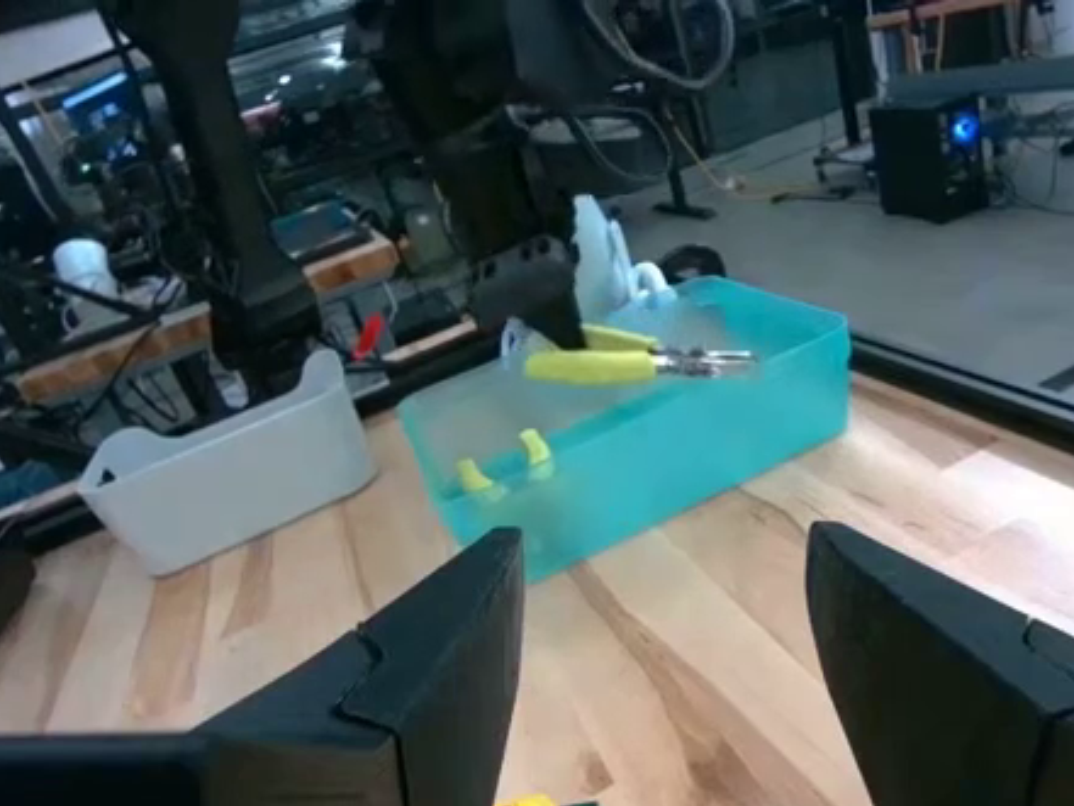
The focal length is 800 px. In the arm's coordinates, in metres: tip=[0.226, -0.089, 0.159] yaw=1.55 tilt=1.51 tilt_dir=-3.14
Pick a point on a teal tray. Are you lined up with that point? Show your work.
Teal tray: at (666, 439)
Spot straight below the gripper: below the image
Error right in the image ~ -0.016 m
Error up in the image ~ 0.292 m
Image right, in the arm's axes = (cos(yaw), sin(yaw)) = (cos(1.55), sin(1.55)) = (0.021, 1.000)
Image up, in the arm's axes = (-sin(yaw), cos(yaw)) = (-1.000, 0.021)
Move = error right * image right + error up * image up = -0.016 * (0.021, 1.000) + 0.292 * (-1.000, 0.021) = (-0.292, -0.010) m
Goal = tip + move = (0.226, -0.089) + (-0.292, -0.010) = (-0.066, -0.099) m
Length of the move = sqrt((-0.292)**2 + (-0.010)**2) = 0.292 m
Lined up (within 0.02 m)? 0.292 >= 0.02, so no
